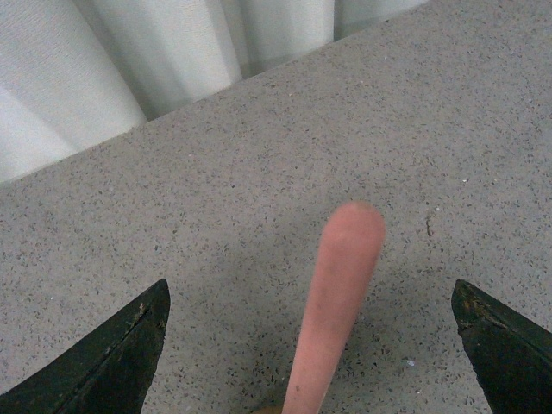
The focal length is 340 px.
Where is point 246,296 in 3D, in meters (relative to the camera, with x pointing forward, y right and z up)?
(0.250, -0.022, -0.062)

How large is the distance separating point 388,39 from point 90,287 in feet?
1.186

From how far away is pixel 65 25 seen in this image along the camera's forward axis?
25.2 cm

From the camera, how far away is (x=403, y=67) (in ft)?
1.085

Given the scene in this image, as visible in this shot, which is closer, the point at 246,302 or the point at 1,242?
the point at 246,302

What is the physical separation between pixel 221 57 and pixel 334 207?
0.605 ft

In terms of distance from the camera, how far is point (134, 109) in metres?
0.336

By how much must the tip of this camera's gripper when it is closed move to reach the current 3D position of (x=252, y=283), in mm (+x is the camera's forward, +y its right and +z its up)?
(154, -26, -31)

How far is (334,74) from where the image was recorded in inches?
13.24

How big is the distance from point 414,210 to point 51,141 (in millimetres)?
324

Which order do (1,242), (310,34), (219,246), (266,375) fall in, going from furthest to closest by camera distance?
(310,34) > (1,242) > (219,246) > (266,375)

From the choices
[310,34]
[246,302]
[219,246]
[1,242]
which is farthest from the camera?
[310,34]

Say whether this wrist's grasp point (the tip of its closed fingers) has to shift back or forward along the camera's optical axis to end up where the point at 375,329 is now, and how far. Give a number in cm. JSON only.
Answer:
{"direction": "forward", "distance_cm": 13.1}

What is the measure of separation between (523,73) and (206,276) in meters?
0.333

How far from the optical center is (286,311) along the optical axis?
24.2 centimetres

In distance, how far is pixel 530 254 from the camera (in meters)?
0.240

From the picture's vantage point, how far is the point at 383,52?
0.343m

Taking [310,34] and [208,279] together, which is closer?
[208,279]

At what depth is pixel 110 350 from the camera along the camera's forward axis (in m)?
0.070

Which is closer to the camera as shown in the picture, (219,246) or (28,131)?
(219,246)

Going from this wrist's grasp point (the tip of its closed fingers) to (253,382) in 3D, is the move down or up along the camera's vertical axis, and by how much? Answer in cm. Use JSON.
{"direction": "down", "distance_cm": 9.0}

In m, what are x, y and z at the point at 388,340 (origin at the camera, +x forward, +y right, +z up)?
(0.228, 0.075, -0.086)

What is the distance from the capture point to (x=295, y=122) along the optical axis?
31.5cm

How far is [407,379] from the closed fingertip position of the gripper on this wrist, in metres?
0.163

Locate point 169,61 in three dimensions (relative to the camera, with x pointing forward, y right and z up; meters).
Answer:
(0.329, -0.103, 0.144)

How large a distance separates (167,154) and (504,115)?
299 mm

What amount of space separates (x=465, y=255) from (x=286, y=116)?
0.190 metres
